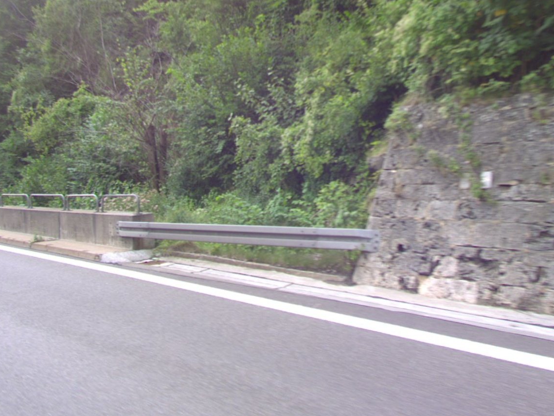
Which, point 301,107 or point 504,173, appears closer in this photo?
point 504,173

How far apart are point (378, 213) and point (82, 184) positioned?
1718 centimetres

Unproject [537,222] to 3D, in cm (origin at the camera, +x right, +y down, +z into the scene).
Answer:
(299, 16, 546)

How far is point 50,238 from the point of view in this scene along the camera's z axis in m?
13.1

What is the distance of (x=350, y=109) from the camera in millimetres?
9513

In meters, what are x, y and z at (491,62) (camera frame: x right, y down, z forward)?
(2.95, -1.94, 6.44)

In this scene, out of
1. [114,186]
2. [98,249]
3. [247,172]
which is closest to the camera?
[98,249]

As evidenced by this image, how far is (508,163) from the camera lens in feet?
19.3

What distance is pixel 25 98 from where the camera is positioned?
122 feet

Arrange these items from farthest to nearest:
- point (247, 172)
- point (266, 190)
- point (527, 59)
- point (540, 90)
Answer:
point (247, 172) > point (266, 190) > point (527, 59) > point (540, 90)

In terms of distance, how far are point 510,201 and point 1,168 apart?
124ft

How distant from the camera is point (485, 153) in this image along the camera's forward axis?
20.0 feet

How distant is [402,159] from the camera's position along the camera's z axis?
693 cm

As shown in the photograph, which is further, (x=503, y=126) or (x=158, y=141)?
(x=158, y=141)

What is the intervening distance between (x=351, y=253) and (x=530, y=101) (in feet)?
10.5

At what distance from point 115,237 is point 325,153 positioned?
4.88 metres

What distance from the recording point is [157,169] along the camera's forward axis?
17815mm

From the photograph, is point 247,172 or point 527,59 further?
point 247,172

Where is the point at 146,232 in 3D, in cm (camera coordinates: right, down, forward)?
(-261, 46, 991)

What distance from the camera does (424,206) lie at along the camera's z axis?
6.53 m

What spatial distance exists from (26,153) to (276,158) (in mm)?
32359

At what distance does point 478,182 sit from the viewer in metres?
6.03

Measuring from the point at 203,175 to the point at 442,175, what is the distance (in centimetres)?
1015
